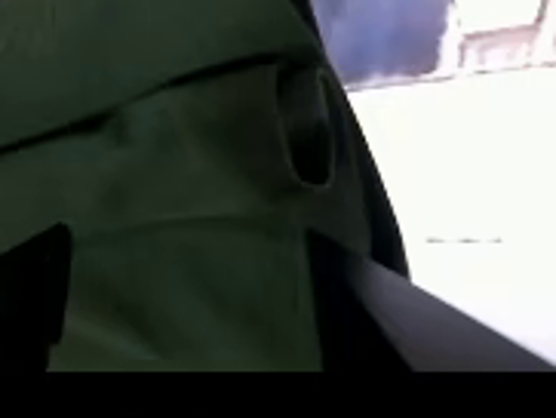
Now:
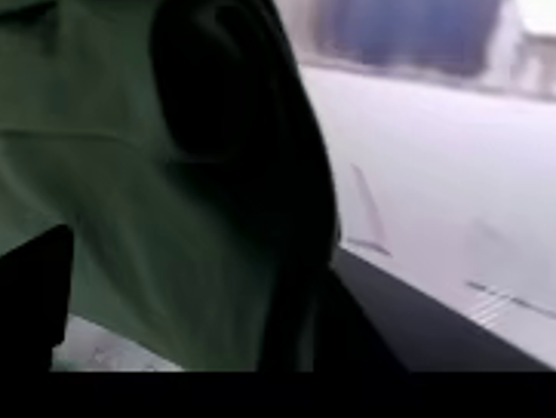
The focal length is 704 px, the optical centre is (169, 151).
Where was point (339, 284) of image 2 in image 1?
on the gripper
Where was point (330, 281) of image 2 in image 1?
on the gripper
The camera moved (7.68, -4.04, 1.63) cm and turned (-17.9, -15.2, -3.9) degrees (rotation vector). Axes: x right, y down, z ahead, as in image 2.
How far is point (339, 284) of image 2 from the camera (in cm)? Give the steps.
Match in image 1: it moves with the camera, so can't triangulate
Depth by eye ≈ 14.1 cm
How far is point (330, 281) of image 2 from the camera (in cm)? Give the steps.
Match in image 1: it moves with the camera, so can't triangulate
Depth by eye ≈ 14.5 cm
